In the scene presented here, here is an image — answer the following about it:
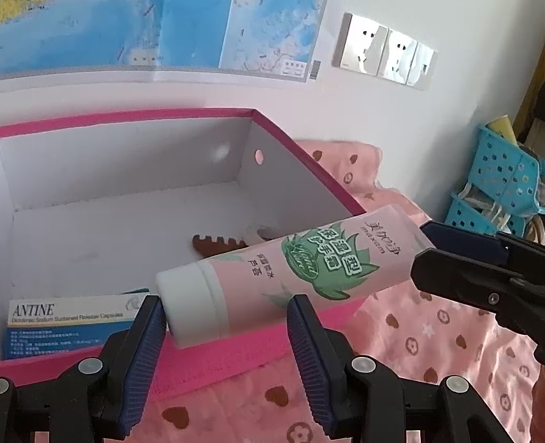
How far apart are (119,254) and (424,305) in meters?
0.344

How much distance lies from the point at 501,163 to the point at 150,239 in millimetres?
866

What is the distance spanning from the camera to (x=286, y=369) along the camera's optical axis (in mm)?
254

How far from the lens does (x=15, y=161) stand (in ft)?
0.803

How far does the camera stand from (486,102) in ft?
2.319

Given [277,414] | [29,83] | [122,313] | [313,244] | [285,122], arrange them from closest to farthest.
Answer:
[313,244] < [122,313] < [277,414] < [29,83] < [285,122]

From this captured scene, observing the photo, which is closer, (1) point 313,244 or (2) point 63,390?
(2) point 63,390

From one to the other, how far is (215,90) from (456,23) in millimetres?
518

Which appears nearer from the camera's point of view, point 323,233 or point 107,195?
point 323,233

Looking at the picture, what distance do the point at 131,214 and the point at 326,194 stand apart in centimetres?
20.7

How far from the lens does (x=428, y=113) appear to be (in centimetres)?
60.6

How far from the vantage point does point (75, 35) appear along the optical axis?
0.244m

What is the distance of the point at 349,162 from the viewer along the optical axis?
20.72 inches

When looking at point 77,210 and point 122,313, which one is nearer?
point 122,313

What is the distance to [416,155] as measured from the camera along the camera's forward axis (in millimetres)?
672

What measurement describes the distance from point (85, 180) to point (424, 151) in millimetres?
675

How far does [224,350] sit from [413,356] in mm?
211

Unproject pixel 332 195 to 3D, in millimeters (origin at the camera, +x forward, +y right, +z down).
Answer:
(297, 56, -23)

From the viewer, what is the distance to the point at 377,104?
1.706ft

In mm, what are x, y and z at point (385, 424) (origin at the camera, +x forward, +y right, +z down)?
(59, 26, 44)

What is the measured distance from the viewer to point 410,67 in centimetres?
49.6

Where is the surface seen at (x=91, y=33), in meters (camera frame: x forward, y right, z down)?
(0.252, -0.176, -0.192)

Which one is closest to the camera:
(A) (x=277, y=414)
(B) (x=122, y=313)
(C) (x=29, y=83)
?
(B) (x=122, y=313)
